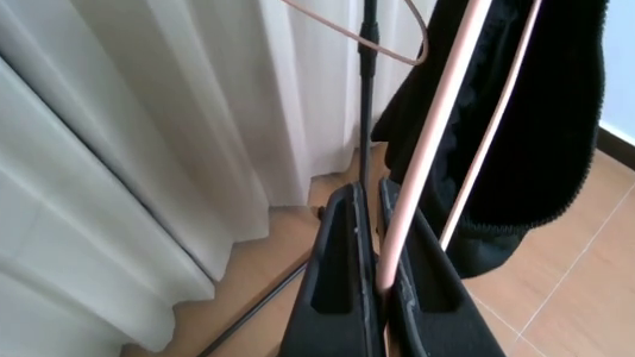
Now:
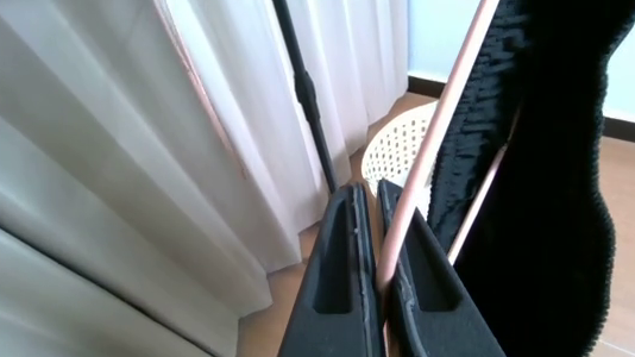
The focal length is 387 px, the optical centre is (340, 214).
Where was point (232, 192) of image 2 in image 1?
[261, 120]
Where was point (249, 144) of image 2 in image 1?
[290, 76]
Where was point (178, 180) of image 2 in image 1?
[212, 93]
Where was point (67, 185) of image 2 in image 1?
[101, 68]
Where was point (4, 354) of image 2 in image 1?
[10, 214]
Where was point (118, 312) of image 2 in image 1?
[123, 206]
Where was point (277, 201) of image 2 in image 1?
[302, 141]
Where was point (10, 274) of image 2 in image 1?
[29, 141]
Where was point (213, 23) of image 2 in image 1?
out of view
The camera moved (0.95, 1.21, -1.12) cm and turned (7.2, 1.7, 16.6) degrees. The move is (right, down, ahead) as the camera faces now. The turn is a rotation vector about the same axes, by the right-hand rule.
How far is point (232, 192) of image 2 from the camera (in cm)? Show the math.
Same point in image 1: (261, 120)
Lens distortion: small
Without the rotation = (261, 120) rotated by (-7.2, -1.7, -16.6) degrees = (234, 197)
Shift in y = 197 - 192 = 5 px, too small to triangulate
Depth ≈ 98.2 cm
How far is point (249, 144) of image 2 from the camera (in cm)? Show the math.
Same point in image 1: (290, 76)
Lens distortion: small
Without the rotation = (290, 76) rotated by (-7.2, -1.7, -16.6) degrees = (251, 148)
Shift in y = 148 - 144 = 4 px, too small to triangulate
Depth ≈ 95.0 cm
